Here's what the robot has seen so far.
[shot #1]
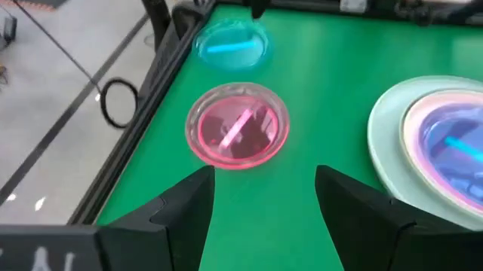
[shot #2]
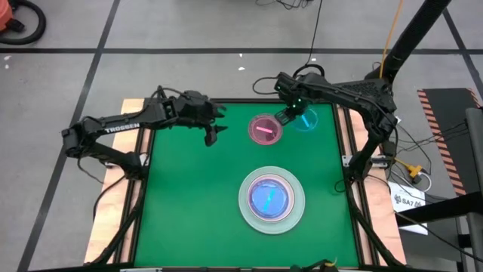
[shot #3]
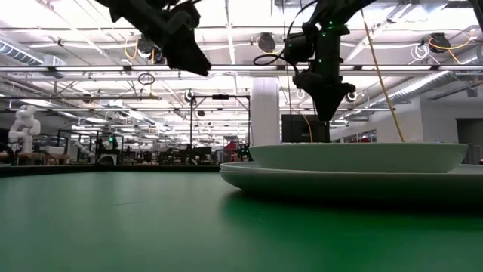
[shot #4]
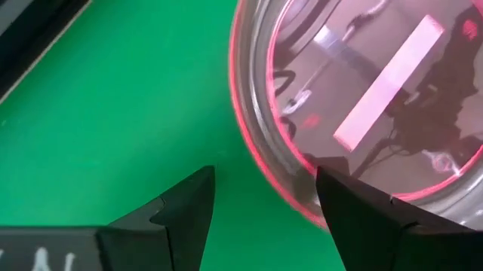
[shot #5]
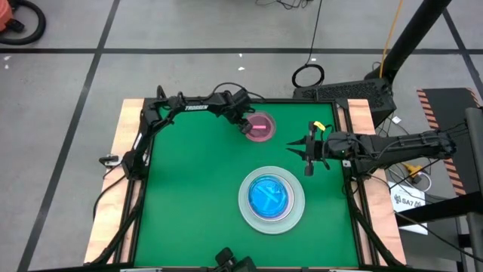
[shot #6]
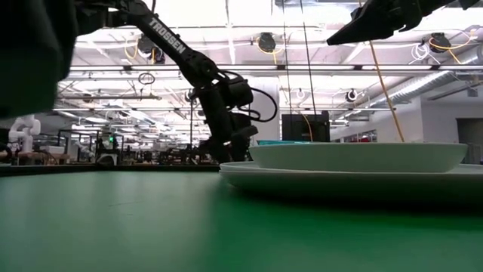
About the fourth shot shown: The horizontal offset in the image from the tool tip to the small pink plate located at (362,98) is 2 inches right.
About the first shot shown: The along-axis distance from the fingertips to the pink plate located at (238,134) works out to 10 inches.
